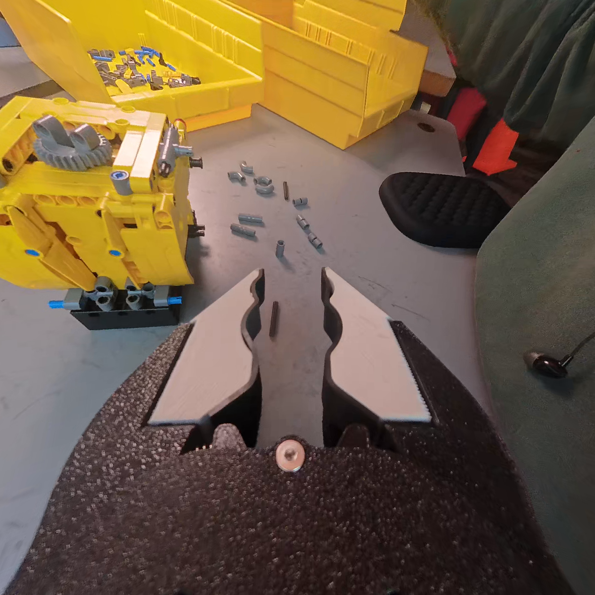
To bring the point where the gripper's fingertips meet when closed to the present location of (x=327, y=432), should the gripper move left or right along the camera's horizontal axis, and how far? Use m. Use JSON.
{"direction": "right", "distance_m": 0.019}

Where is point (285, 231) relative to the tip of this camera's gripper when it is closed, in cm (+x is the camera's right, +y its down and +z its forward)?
(-1.2, -5.4, 10.8)

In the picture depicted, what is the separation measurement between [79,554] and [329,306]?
9.0 cm

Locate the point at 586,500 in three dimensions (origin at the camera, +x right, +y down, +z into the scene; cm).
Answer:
(16.2, 11.4, 14.0)

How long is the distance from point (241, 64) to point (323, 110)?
13.1 centimetres

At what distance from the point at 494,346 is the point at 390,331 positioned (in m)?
0.174

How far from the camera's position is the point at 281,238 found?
0.835 ft

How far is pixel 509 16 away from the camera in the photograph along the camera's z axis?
0.291m

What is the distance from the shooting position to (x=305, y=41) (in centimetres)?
31.1

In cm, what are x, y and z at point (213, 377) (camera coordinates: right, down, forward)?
(-2.5, 2.4, 7.3)

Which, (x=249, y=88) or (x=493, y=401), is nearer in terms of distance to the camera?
(x=493, y=401)

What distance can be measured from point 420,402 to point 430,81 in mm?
664

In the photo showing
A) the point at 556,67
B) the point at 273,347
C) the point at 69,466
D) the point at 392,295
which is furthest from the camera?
the point at 556,67

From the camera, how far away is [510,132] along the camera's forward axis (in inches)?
65.04

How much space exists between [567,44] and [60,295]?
54.5 cm

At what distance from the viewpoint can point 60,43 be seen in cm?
24.1

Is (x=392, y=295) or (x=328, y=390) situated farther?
(x=392, y=295)

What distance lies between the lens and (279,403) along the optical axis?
0.169 m

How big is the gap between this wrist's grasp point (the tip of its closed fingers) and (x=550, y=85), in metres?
0.413

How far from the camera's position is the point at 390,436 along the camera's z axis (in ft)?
0.201

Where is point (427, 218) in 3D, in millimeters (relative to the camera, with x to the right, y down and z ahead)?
(147, -89, 282)

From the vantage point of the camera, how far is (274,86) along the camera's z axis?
37.7 centimetres

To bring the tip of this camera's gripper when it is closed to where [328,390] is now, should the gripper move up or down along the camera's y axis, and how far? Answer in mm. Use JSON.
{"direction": "down", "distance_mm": 42}

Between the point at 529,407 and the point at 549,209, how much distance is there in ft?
0.503

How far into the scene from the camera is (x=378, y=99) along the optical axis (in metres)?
0.469

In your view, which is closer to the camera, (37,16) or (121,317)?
(121,317)

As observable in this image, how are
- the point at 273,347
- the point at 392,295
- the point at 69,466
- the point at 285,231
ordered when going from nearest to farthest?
the point at 69,466, the point at 273,347, the point at 392,295, the point at 285,231
